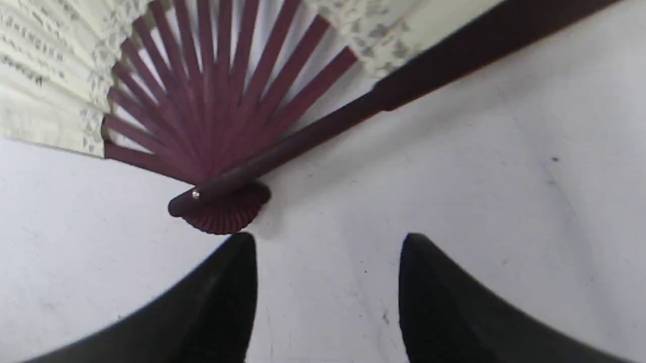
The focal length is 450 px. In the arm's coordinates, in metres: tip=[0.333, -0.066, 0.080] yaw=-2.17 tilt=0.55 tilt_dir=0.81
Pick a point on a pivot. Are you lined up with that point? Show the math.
Pivot: at (196, 194)
Going straight down, the gripper lands at: (429, 183)
Gap right in the image ≈ -0.113 m
Gap up in the image ≈ -0.020 m
Image right, in the arm's axes = (cos(yaw), sin(yaw)) = (cos(-2.17), sin(-2.17)) = (-0.564, -0.826)
Image up, in the arm's axes = (-sin(yaw), cos(yaw)) = (0.826, -0.564)
Move = gap right · image right + gap up · image up = -0.113 · (-0.564, -0.826) + (-0.020) · (0.826, -0.564) = (0.047, 0.105) m
Target = tip + move = (0.333, -0.066) + (0.047, 0.105) = (0.380, 0.039) m
Distance to move = √(0.047² + 0.105²) = 0.115 m
Lined up (within 0.02 m)? 0.115 ≥ 0.02, so no
